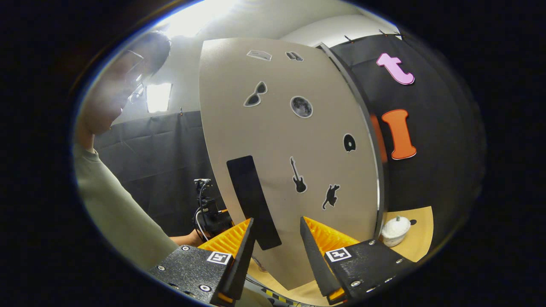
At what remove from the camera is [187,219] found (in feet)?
2.370

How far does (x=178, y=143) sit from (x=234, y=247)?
109.1 centimetres

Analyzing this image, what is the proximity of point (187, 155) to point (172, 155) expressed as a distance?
122mm

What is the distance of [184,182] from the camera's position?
0.822m

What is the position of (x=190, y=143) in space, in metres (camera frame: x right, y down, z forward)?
(-0.672, -0.127, 0.953)

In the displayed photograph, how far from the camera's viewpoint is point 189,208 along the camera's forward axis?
2.529 ft

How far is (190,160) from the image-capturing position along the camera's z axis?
0.910 meters

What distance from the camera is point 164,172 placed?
745 millimetres

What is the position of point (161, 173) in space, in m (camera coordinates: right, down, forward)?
(-0.800, 0.133, 0.731)

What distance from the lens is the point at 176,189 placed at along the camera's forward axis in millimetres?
764

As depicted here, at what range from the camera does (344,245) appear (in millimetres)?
75

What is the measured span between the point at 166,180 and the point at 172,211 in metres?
0.253

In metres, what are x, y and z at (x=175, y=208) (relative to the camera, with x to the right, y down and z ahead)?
(-0.685, 0.407, 0.703)

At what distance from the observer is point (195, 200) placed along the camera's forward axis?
0.823 meters

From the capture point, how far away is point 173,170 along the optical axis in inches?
31.53
